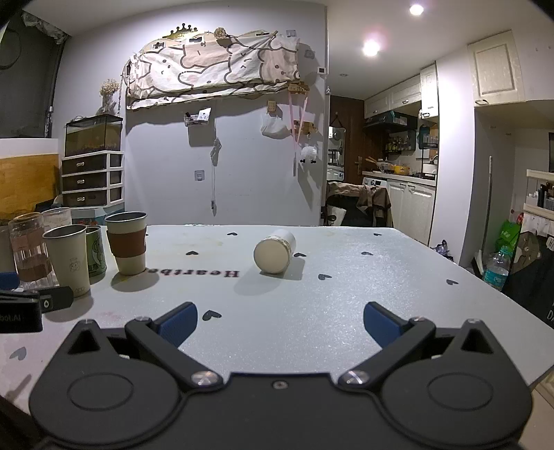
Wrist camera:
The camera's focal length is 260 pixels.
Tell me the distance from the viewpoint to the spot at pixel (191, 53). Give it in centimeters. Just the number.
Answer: 104.6
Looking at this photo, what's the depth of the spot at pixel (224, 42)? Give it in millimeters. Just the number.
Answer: 1048
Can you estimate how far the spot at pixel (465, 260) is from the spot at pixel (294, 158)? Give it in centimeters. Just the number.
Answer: 138.2
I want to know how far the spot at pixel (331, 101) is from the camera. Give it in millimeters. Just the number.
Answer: 3090
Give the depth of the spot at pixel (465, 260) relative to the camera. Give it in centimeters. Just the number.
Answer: 149.3
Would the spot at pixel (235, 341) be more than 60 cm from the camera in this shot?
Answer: Nope.
